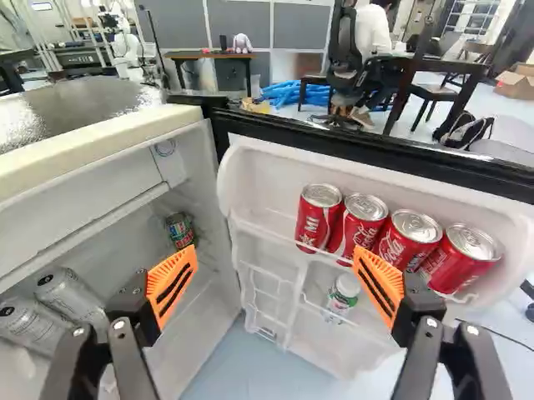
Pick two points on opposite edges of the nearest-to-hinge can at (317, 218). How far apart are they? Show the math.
True span ≈ 5.4 cm
Edges: (297, 216), (336, 221)
Span in pixels = √((336 - 297)² + (221 - 216)²) = 39 px
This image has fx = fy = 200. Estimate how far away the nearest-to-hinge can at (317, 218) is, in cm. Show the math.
Depth = focal length · true span / span in pixels = 200 · 5.4 / 39 = 27.7 cm
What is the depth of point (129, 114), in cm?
26.7
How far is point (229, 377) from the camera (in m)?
0.666
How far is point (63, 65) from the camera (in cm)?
379.0
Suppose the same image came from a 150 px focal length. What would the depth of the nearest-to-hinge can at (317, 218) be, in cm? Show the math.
Depth = focal length · true span / span in pixels = 150 · 5.4 / 39 = 20.8 cm
